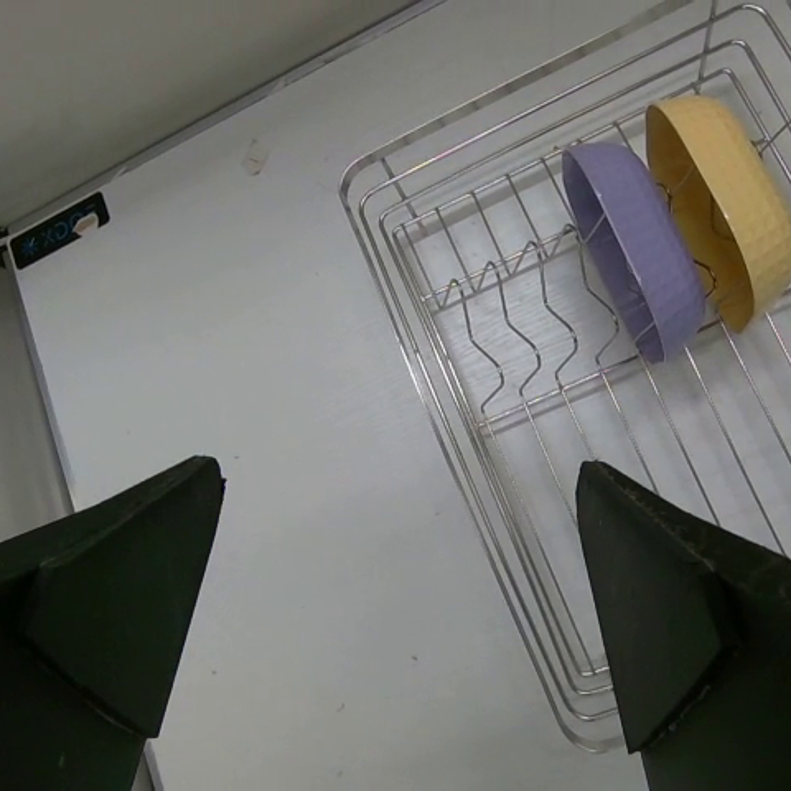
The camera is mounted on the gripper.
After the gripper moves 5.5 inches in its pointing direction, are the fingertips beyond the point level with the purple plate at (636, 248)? nope
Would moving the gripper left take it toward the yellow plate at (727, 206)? nope
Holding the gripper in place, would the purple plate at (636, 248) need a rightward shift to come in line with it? nope
